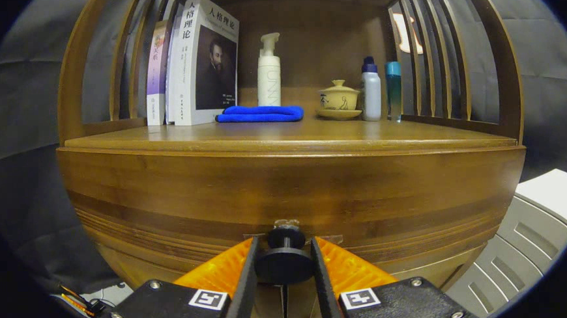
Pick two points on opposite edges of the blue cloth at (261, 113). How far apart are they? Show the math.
Physical size: about 13.7 cm
Opposite edges: (219, 114), (303, 113)
Size in the image = sqrt((303 - 219)^2 + (114 - 113)^2) = 84 px
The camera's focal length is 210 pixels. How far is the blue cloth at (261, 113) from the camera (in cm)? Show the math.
Depth = focal length * physical size / size in the image = 210 * 13.7 / 84 = 34.2 cm
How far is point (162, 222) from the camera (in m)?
0.15
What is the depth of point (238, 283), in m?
0.08
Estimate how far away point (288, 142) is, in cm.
14.5
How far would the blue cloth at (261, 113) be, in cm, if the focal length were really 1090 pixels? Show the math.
Depth = focal length * physical size / size in the image = 1090 * 13.7 / 84 = 177.8 cm
